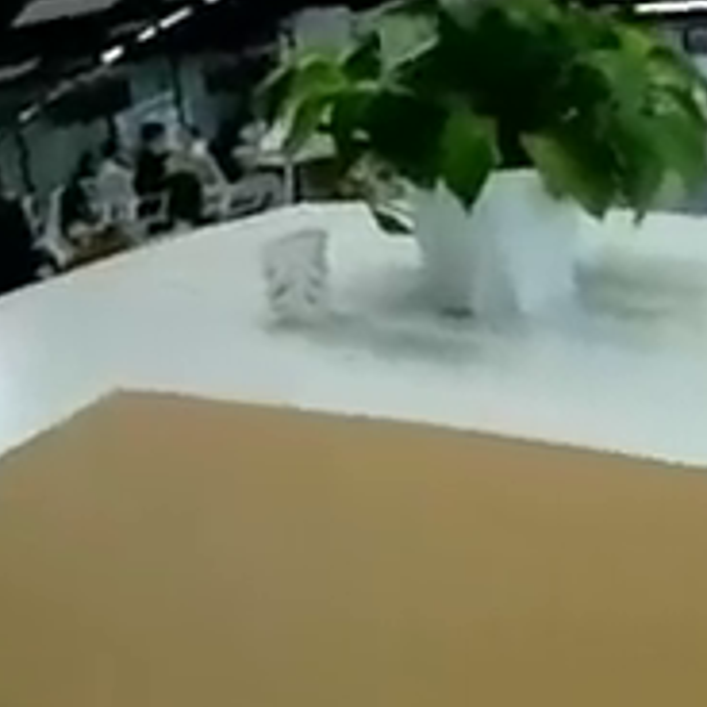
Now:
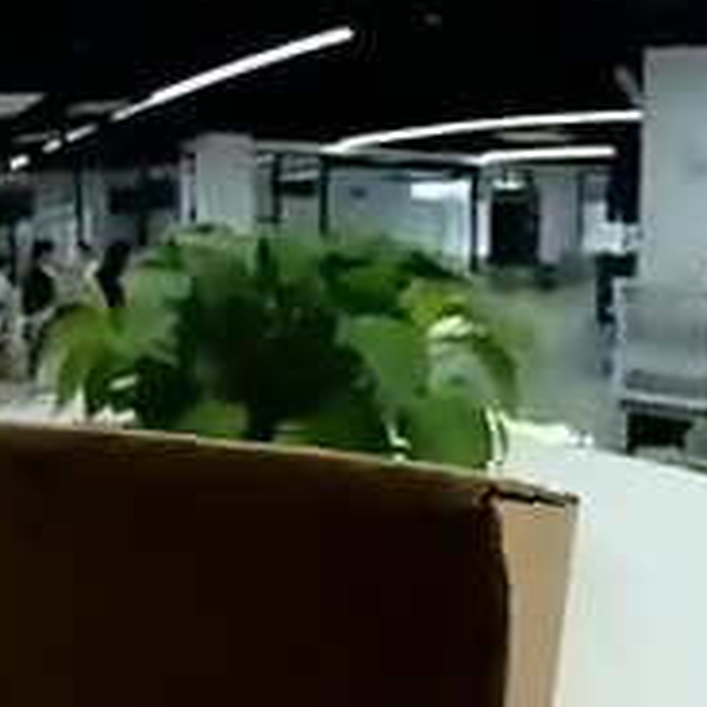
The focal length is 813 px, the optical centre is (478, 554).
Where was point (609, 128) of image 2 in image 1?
out of view
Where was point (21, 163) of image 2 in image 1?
[114, 55]
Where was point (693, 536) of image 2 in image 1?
out of view
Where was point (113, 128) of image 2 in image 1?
[208, 10]
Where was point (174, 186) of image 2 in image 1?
[281, 58]
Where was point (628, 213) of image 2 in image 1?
out of view
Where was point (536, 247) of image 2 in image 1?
hidden
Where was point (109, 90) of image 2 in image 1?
out of view
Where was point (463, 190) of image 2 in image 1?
hidden
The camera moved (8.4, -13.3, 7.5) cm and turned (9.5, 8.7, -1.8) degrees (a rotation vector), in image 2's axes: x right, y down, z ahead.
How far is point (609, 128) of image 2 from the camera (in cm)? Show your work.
In image 1: out of view, so can't triangulate
Depth ≈ 504.4 cm
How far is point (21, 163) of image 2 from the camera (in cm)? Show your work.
In image 1: (114, 55)
Lens distortion: too large to triangulate
Depth ≈ 468.9 cm
